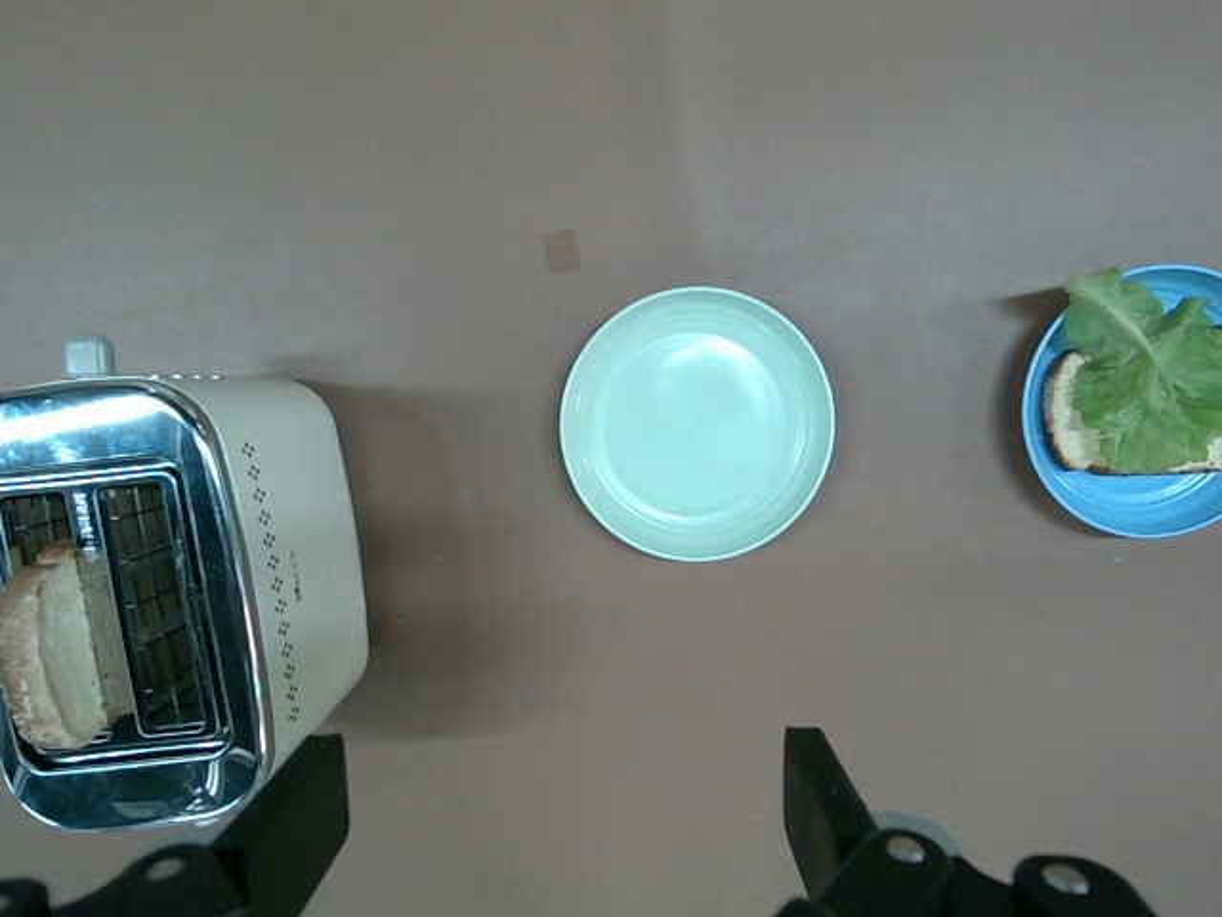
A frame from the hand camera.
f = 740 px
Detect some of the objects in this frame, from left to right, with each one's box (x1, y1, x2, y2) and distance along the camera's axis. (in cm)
1. bread slice: [0, 543, 134, 749], 36.9 cm
2. white chrome toaster: [0, 336, 369, 831], 39.0 cm
3. mint green plate: [559, 287, 834, 562], 55.7 cm
4. blue plate: [1022, 264, 1222, 539], 55.5 cm
5. bread slice: [1043, 352, 1222, 474], 54.1 cm
6. green lettuce leaf: [1064, 269, 1222, 474], 51.9 cm

